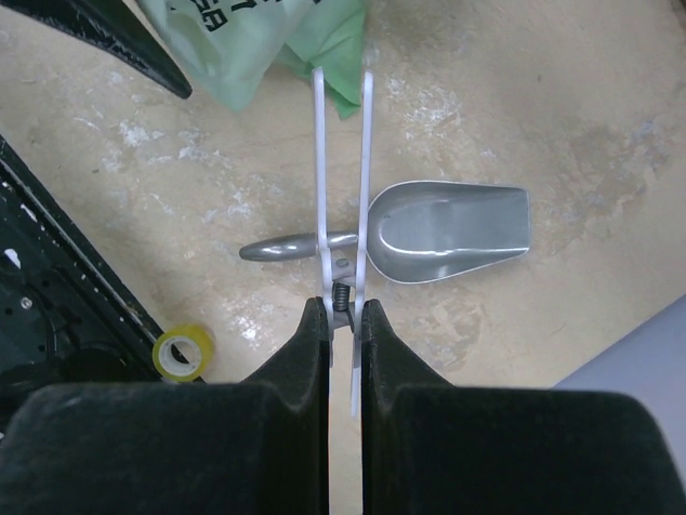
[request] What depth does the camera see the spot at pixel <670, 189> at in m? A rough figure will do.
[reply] It's 0.37 meters away.
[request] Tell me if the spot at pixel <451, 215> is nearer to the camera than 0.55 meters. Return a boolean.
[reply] True
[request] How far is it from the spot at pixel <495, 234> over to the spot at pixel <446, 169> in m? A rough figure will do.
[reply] About 0.07 meters apart.
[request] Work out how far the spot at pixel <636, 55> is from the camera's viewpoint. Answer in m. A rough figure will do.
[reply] Depth: 0.36 meters.
